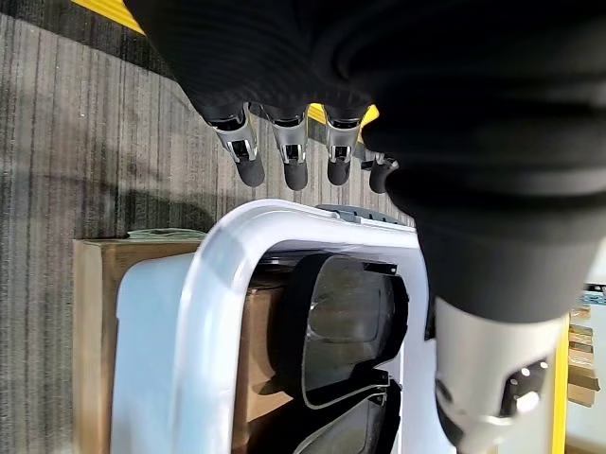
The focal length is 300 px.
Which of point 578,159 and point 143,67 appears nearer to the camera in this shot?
point 578,159

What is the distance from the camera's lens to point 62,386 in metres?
0.415

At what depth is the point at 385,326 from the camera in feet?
1.329

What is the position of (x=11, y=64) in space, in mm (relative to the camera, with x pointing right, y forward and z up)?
(-389, 380, 236)

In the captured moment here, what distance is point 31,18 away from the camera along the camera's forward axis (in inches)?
15.45

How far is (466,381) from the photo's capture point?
0.073 meters

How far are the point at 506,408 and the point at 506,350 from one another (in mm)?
18

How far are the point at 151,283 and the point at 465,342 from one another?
0.849 feet

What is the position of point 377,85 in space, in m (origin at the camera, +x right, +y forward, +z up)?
(0.013, 0.057, 0.031)

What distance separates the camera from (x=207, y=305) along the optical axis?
0.127 metres

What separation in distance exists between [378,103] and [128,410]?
1.127ft

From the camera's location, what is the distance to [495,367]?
0.067 m

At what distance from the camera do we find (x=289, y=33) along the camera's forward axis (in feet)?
0.196

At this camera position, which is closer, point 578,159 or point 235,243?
point 578,159

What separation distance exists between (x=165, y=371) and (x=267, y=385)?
3.37 inches

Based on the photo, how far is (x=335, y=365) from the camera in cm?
30.3

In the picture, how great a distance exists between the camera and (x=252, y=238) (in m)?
0.145

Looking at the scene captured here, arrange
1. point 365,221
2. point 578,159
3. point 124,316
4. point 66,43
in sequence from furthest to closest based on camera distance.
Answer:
1. point 66,43
2. point 124,316
3. point 365,221
4. point 578,159

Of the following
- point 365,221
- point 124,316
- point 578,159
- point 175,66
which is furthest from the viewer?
point 124,316

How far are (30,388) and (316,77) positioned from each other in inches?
21.33

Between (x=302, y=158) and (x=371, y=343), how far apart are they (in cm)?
28.3

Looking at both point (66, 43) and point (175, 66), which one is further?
point (66, 43)

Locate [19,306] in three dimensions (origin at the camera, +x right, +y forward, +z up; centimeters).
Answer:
(-37.8, 38.5, -8.2)
